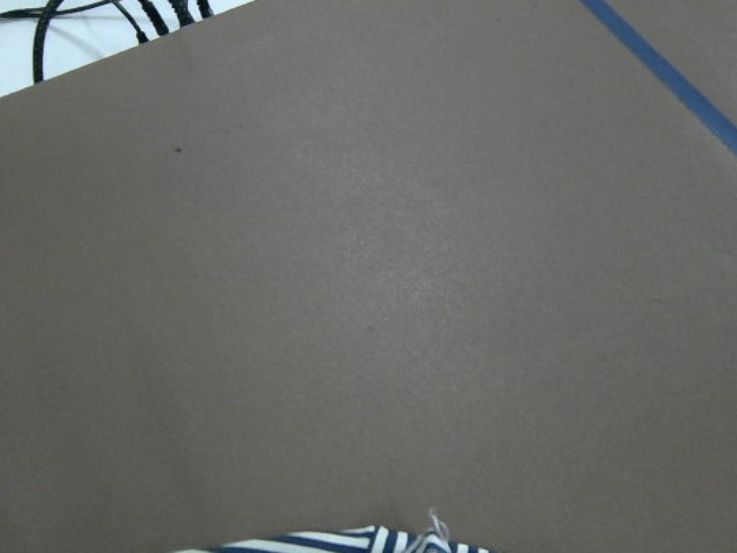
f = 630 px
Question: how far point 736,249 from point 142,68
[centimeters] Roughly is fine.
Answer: Roughly 28 cm.

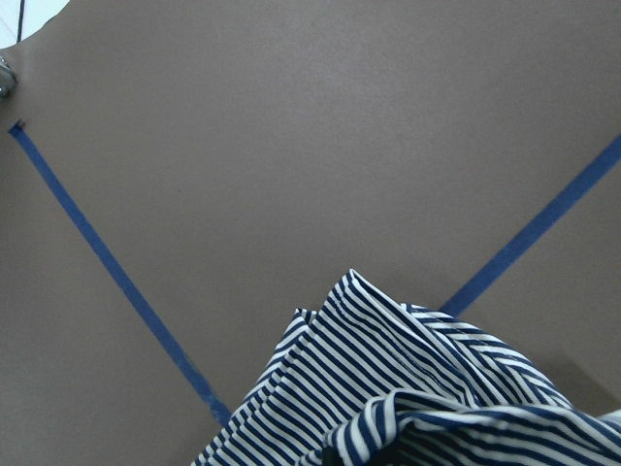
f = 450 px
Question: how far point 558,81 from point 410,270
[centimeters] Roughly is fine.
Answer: Roughly 14 cm.

